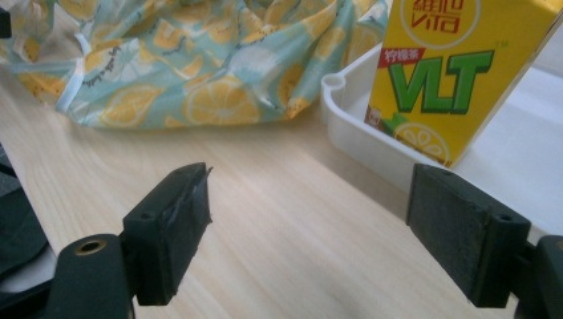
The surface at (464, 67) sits 13.7 centimeters from the camera.
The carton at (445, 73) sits 14.3 centimeters from the camera.
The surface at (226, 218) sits 17.9 centimeters from the camera.
